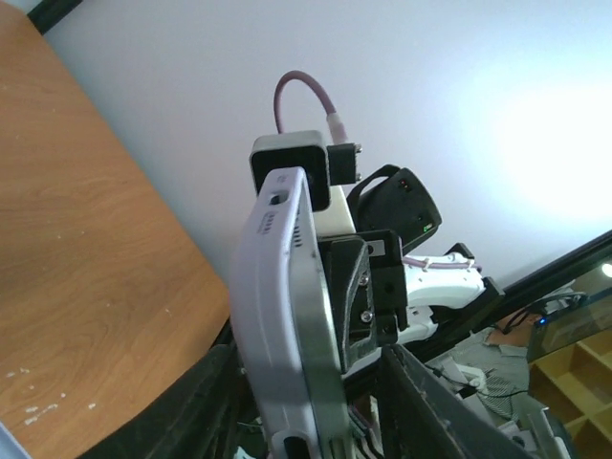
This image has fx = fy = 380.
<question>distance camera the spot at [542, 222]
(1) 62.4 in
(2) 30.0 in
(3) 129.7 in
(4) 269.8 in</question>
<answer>(2)</answer>
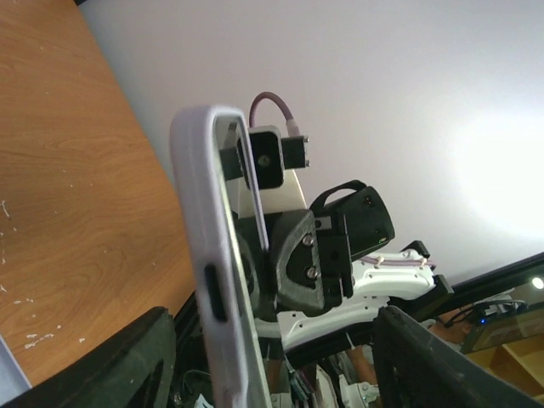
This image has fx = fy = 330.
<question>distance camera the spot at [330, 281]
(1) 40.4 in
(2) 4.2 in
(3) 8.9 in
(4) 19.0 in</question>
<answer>(3)</answer>
